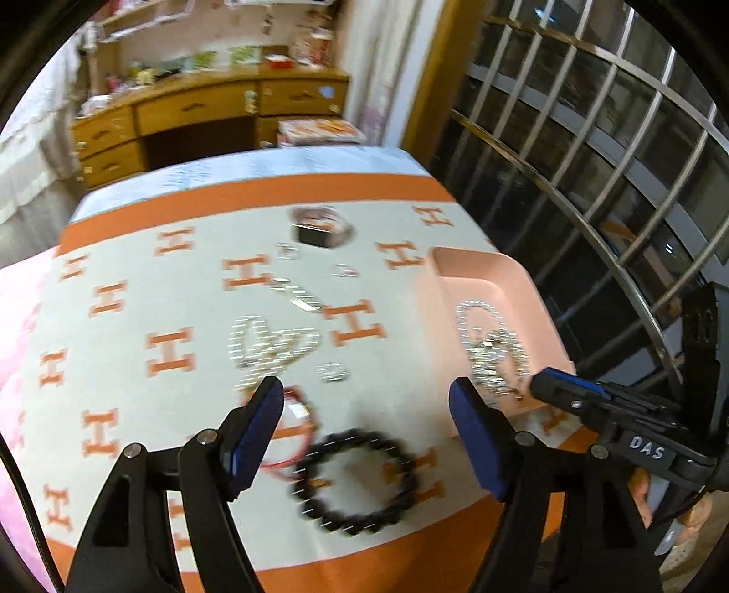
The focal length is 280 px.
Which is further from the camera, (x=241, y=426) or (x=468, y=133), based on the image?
(x=468, y=133)

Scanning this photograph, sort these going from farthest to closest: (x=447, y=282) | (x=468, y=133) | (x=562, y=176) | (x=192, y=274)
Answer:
1. (x=468, y=133)
2. (x=562, y=176)
3. (x=447, y=282)
4. (x=192, y=274)

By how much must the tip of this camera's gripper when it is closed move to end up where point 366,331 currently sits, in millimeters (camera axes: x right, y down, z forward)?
(4, -14, 126)

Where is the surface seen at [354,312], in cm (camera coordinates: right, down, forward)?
(-0.8, 0.2, 26.6)

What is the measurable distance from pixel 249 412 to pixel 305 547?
147mm

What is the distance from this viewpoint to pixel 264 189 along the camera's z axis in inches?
13.99

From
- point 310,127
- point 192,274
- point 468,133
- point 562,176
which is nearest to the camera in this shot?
point 192,274

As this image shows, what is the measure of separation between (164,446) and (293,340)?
0.148m

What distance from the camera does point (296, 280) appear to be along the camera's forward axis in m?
0.275

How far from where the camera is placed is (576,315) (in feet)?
1.631

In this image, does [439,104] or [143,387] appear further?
[439,104]

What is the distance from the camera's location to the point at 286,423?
19.6 cm

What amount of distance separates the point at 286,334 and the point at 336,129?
0.823 metres

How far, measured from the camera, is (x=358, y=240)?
0.324m

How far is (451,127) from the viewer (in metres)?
0.755

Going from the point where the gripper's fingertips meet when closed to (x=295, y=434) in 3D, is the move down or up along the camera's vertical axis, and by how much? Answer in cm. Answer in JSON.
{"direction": "down", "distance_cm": 5.9}

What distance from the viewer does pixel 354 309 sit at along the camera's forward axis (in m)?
0.267

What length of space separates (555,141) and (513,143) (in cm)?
13.4

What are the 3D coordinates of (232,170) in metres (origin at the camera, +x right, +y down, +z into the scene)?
(-0.210, -0.224, 0.378)

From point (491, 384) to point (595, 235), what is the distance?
1.503ft

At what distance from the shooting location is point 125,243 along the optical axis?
10.15 inches

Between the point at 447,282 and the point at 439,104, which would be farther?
the point at 439,104

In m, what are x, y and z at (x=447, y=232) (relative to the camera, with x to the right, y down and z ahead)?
(0.118, -0.108, 0.370)

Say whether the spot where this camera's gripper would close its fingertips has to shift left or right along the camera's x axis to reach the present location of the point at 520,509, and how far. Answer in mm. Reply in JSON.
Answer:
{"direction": "right", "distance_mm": 37}

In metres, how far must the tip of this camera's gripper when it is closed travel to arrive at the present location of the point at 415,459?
0.115

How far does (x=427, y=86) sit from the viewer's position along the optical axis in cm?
66.7

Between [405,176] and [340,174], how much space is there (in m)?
0.118
